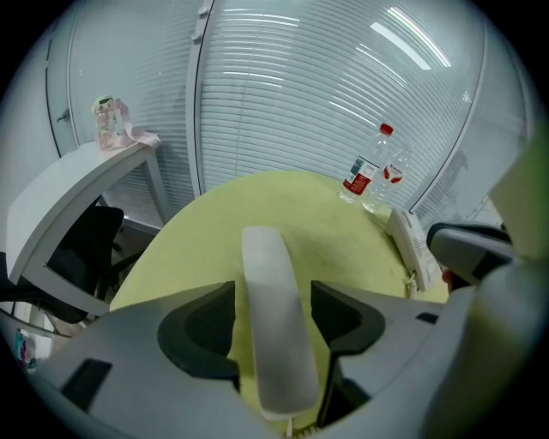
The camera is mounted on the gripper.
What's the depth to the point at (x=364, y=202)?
Approximately 36.8 centimetres.
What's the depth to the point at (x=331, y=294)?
Approximately 6.3 centimetres.
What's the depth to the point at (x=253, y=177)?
Approximately 32.1 centimetres.
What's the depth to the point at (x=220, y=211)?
Approximately 21.4 centimetres.
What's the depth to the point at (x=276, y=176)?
Approximately 35.2 centimetres.
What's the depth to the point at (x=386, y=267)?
Approximately 20.4 centimetres.
